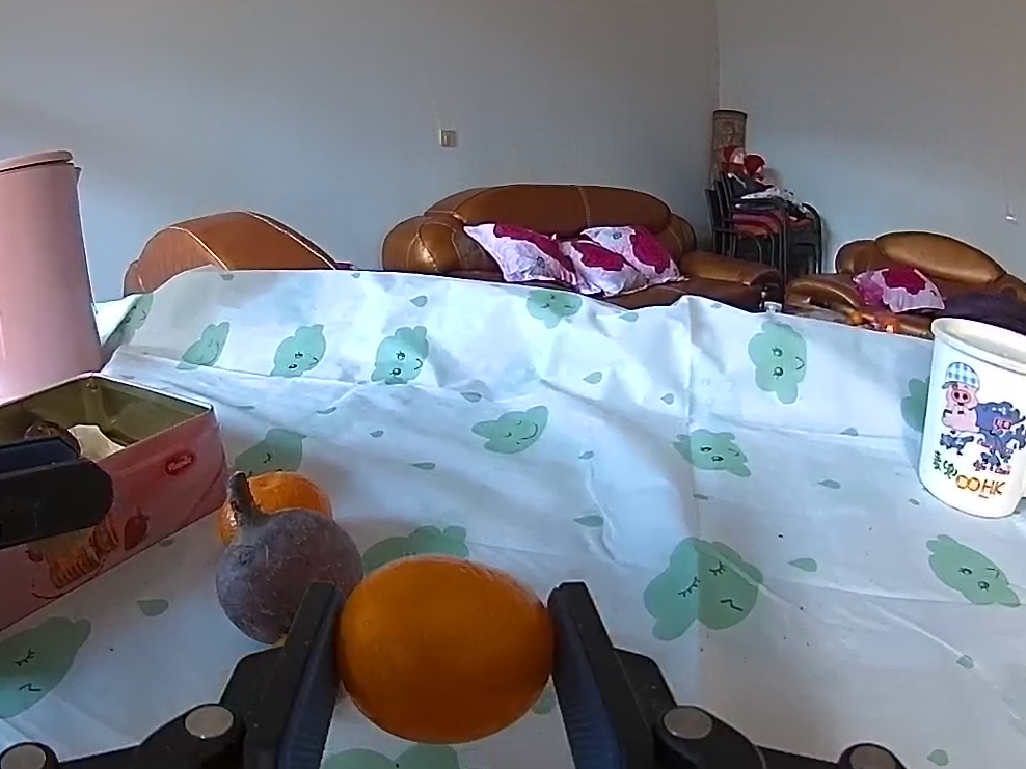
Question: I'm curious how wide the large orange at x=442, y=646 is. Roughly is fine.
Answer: 4 centimetres

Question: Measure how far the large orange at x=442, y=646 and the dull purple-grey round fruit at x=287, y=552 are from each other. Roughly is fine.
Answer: 11 centimetres

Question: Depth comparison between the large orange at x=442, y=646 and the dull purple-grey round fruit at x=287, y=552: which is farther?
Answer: the dull purple-grey round fruit

